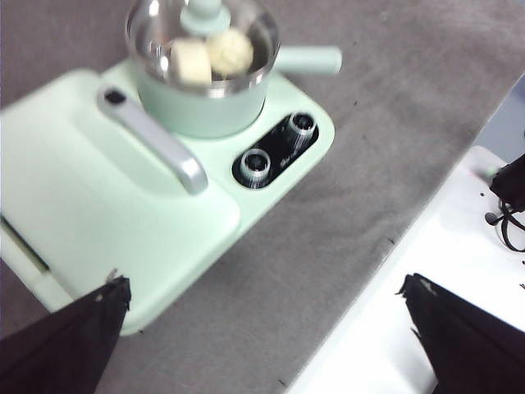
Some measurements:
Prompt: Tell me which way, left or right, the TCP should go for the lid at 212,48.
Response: My answer: left.

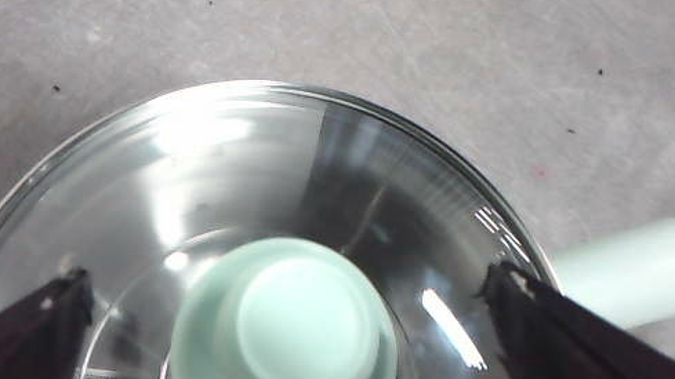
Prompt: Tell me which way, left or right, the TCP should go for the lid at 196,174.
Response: My answer: left.

